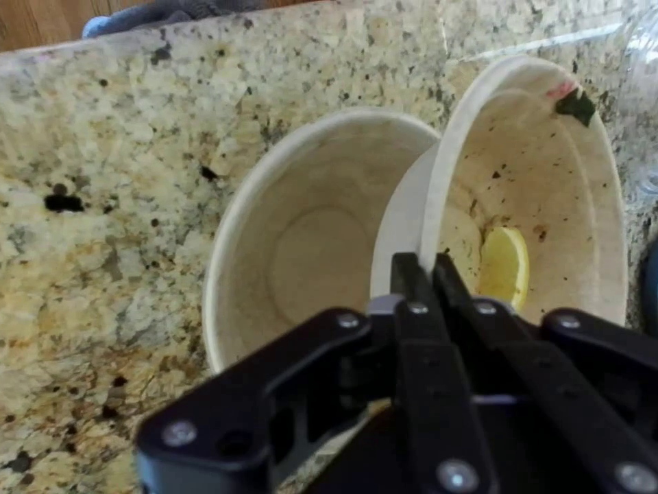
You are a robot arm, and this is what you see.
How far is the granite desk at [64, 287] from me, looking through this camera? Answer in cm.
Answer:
approx. 26.4 cm
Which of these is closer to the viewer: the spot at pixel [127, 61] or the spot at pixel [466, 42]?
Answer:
the spot at pixel [127, 61]
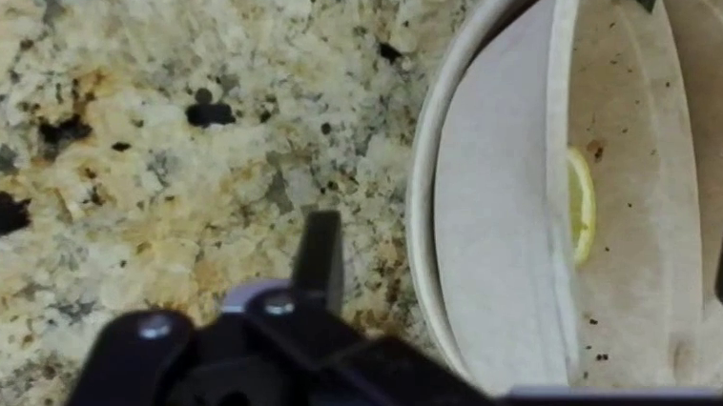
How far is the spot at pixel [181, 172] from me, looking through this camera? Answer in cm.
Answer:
approx. 26.6 cm
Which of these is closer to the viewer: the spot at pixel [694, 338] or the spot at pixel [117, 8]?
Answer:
the spot at pixel [117, 8]
